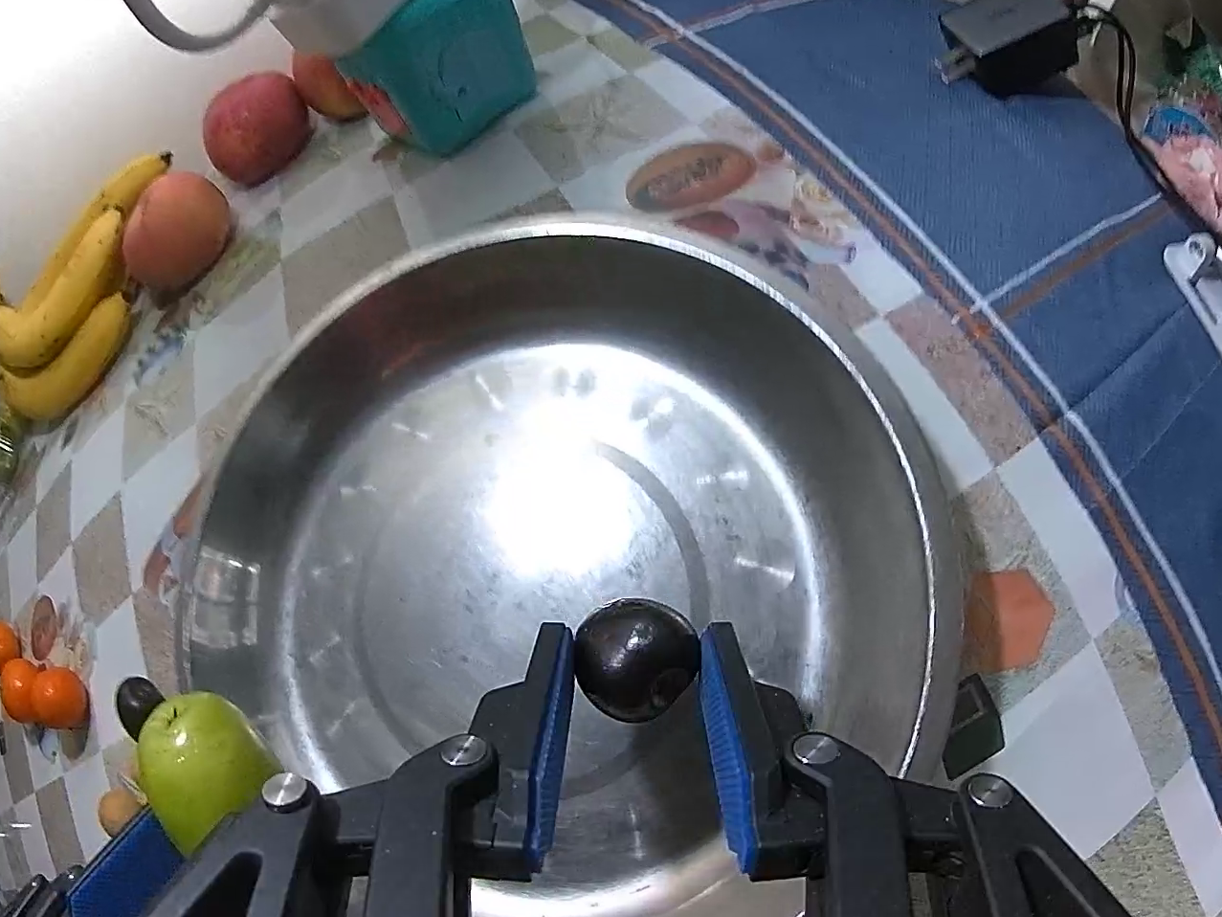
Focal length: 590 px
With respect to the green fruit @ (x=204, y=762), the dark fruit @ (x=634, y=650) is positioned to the right in the frame.
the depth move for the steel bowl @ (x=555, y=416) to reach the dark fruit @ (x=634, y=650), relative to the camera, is closer
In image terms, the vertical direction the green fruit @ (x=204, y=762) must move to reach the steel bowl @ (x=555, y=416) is up.
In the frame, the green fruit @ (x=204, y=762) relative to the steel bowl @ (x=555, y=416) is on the left.
